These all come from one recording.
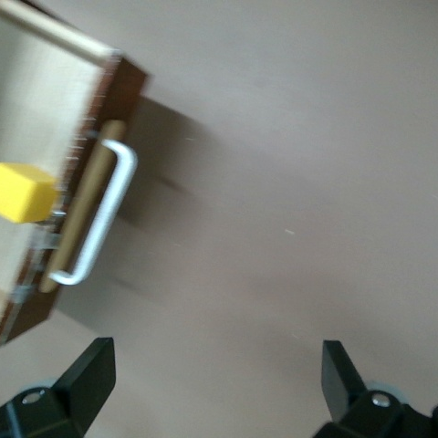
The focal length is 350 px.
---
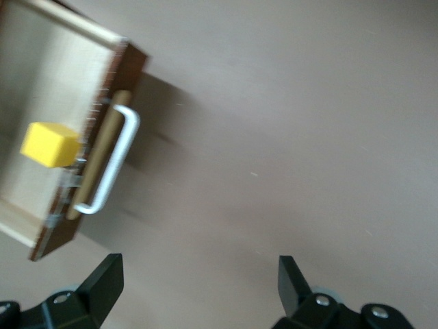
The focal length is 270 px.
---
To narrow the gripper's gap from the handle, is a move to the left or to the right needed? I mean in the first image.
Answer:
left
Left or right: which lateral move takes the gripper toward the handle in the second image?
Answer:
left
